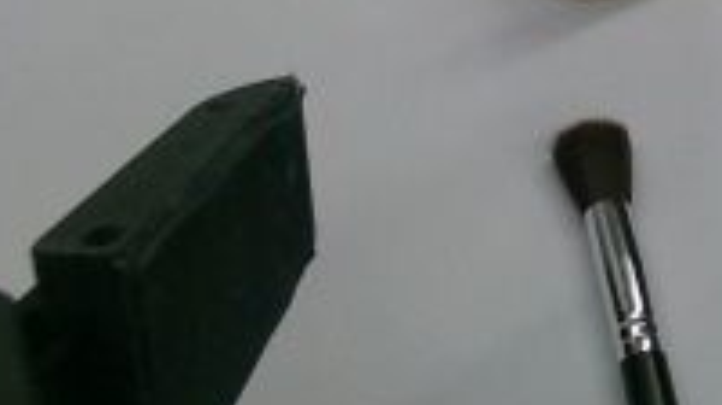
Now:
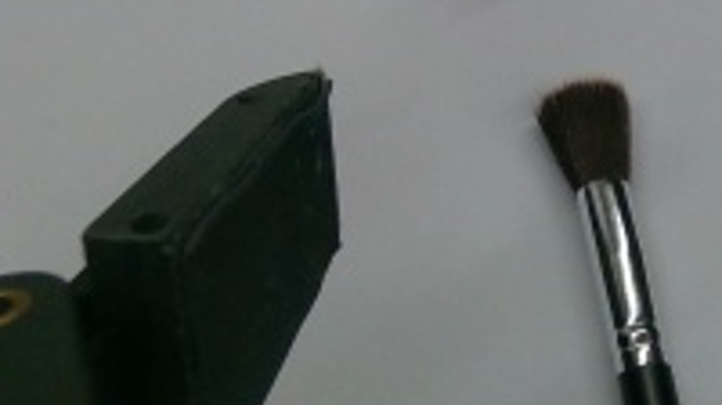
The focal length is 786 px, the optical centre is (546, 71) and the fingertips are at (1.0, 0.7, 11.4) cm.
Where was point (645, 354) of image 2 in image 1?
[645, 344]
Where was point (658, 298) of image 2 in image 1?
[658, 299]
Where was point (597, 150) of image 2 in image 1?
[605, 176]
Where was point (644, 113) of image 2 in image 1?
[645, 149]
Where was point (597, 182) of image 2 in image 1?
[602, 204]
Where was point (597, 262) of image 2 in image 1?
[602, 270]
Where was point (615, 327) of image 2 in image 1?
[617, 323]
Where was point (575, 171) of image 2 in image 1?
[584, 196]
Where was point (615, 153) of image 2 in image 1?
[620, 179]
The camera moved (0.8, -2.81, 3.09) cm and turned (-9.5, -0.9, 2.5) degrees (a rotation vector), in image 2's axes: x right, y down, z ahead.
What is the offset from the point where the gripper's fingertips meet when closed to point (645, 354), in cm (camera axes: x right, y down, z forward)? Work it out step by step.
In image 1: (645, 344)
Lens distortion: small
Corrected for the turn = (645, 344) rotated by (9.5, 0.9, -2.5) degrees = (662, 201)
Disparity in y = 201 - 354 = -153 px
Pixels from centre = 201 - 71 = 130 px
Depth = (focal length · move down - pixels from centre · move ahead) / disparity = (786 · (-2.81) - 130 · 3.09) / (-153) = (-2208.66 - 401.7) / (-153) = -2610.36 / (-153) = 17.1 cm
Right of the camera = (x - centre x) · depth / focal length = (645 - 546) · 17.1 / 786 = 2.2 cm
Down from the camera = (y - centre y) · depth / focal length = (354 - 71) · 17.1 / 786 = 6.2 cm
From the fingertips = (right, down, depth) - fingertips = (2.2, 6.2, 17.1) - (1.0, 0.7, 11.4) = (1.2, 5.5, 5.7) cm
Would closing now pinch that exact spot? no
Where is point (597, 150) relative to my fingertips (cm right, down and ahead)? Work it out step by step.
In image 1: (605, 176)
Lens distortion: small
Corrected for the turn = (605, 176) rotated by (9.5, 0.9, -2.5) degrees = (619, 42)
Disparity in y = 42 - 150 = -108 px
Pixels from centre = 42 - 71 = -29 px
Depth = (focal length · move down - pixels from centre · move ahead) / disparity = (786 · (-2.81) - (-29) · 3.09) / (-108) = (-2208.66 - (-89.61)) / (-108) = -2119.05 / (-108) = 19.6 cm
Right of the camera = (x - centre x) · depth / focal length = (597 - 546) · 19.6 / 786 = 1.3 cm
Down from the camera = (y - centre y) · depth / focal length = (150 - 71) · 19.6 / 786 = 2.0 cm
From the fingertips = (right, down, depth) - fingertips = (1.3, 2.0, 19.6) - (1.0, 0.7, 11.4) = (0.3, 1.3, 8.2) cm
Would closing now pinch that exact spot? no
